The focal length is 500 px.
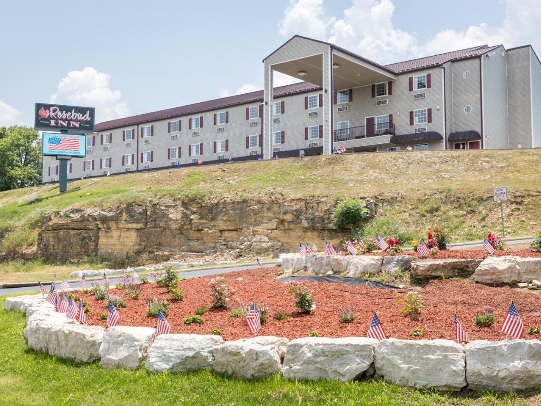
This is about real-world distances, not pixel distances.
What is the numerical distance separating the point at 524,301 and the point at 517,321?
226 centimetres

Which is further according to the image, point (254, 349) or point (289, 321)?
point (289, 321)

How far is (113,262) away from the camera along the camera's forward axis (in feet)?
106

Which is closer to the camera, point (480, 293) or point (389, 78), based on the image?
point (480, 293)

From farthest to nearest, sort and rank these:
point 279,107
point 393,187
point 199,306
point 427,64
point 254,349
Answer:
point 279,107, point 427,64, point 393,187, point 199,306, point 254,349

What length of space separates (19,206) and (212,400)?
41065mm

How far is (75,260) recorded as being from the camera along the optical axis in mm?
33102

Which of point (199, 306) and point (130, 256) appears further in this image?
point (130, 256)

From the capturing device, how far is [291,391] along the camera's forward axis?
19.8 feet

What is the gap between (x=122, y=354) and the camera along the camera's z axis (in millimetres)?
7406

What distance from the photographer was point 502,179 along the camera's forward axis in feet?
92.4

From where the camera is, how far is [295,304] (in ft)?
29.1

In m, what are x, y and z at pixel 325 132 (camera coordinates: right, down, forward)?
(4.16, -5.36, 38.04)

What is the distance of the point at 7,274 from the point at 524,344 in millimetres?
30827

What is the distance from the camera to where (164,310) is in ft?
31.5

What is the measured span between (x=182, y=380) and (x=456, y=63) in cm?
3881

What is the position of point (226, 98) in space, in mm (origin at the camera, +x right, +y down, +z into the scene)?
(-4870, -11638, 55426)

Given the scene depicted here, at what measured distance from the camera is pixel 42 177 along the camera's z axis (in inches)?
2945

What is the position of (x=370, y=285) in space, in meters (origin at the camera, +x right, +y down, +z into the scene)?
(2.14, 1.76, 10.72)

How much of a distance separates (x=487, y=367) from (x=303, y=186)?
2648cm

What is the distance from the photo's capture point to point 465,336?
6.40 meters

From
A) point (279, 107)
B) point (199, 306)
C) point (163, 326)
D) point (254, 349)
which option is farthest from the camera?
point (279, 107)

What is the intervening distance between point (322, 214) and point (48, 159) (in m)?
51.9
